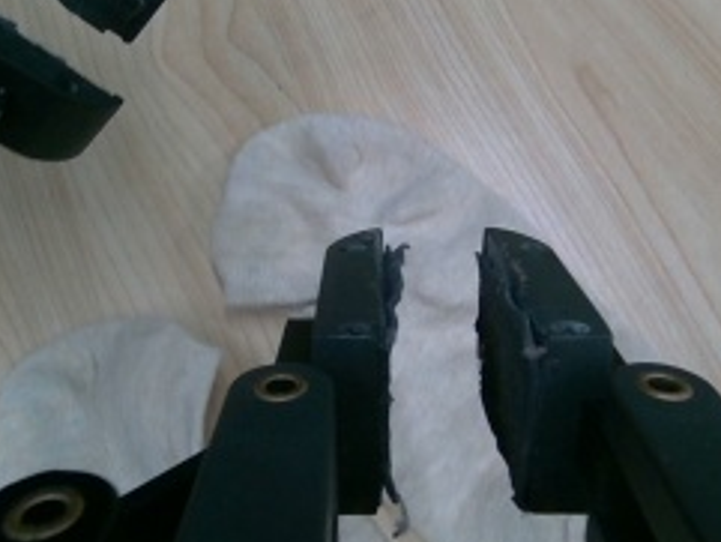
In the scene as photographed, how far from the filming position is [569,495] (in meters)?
0.080

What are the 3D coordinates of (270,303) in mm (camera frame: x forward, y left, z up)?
(203, 27, -10)

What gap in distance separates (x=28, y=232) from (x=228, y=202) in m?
0.068

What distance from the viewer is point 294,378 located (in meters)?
0.071

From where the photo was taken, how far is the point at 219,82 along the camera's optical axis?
0.768ft

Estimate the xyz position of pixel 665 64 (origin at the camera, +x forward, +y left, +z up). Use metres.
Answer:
(0.220, -0.106, 0.072)

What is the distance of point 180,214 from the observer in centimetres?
21.7

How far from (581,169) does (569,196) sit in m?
0.011

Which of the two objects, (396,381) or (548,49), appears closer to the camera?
(396,381)

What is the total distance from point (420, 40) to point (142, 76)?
0.336ft

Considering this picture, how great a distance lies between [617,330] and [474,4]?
0.130 metres

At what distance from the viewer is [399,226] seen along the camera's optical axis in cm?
20.8

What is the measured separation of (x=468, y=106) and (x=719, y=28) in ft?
0.314

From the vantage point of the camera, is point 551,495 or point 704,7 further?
point 704,7

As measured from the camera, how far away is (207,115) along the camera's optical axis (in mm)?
229

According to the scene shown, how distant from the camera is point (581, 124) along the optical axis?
0.215 metres

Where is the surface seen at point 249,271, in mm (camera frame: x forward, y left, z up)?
(207, 35, 0)

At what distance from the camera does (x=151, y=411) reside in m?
0.179

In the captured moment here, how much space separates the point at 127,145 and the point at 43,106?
0.332 feet

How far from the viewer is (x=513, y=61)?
22.6cm

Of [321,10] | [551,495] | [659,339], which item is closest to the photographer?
[551,495]

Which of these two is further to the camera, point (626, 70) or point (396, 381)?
point (626, 70)

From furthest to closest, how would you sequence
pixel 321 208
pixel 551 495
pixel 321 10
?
pixel 321 10
pixel 321 208
pixel 551 495
